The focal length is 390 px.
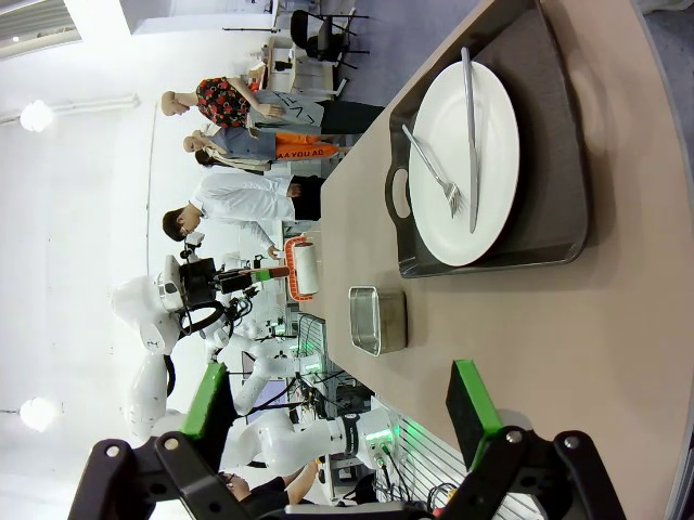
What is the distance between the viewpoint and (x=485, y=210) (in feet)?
1.432

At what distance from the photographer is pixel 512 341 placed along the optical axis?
417 millimetres

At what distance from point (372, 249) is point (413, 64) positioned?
7.228 ft

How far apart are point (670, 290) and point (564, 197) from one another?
5.44 inches

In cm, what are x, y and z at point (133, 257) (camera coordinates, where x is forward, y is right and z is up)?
(391.3, -236.6, 10.8)

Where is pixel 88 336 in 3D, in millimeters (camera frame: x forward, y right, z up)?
(3709, -2918, -779)

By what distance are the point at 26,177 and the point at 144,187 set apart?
5.372 ft

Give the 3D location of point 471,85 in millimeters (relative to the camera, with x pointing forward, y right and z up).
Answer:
(416, 145, 215)

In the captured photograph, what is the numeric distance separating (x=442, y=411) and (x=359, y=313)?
0.321m

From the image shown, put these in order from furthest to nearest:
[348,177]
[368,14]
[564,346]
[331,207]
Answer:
[368,14], [331,207], [348,177], [564,346]

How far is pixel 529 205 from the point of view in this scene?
1.238 ft

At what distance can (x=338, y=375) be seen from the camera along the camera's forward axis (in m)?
2.224

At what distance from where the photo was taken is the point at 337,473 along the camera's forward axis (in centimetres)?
228.6

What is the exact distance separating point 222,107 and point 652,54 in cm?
286.1

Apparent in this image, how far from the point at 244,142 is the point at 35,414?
159.55 inches

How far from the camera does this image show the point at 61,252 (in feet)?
11.942

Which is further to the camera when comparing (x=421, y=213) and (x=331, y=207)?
(x=331, y=207)

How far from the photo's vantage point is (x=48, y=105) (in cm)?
349.3

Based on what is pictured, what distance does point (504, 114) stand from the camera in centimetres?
37.9

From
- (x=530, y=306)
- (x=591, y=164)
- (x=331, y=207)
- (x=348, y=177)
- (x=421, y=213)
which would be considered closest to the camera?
(x=591, y=164)

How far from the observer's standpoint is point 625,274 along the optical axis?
10.61 inches

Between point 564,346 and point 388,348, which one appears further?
point 388,348

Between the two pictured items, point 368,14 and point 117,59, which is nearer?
point 368,14
